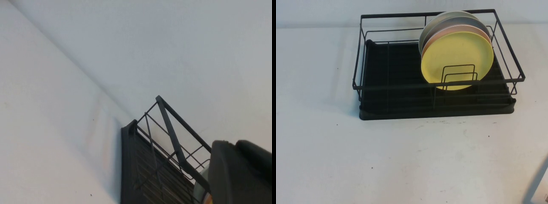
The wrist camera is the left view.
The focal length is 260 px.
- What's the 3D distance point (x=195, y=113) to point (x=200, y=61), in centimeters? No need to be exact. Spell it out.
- Fourteen centimetres
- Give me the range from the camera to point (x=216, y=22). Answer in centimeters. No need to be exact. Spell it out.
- Sixty-two centimetres
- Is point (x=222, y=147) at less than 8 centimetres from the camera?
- Nope
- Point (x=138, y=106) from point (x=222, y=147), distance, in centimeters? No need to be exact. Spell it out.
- Sixty centimetres
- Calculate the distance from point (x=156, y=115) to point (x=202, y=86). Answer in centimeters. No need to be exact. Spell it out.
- Fifteen centimetres
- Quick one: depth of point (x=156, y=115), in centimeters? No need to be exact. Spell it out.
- Seventy-two centimetres
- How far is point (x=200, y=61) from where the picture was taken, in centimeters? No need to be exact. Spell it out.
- Sixty-six centimetres
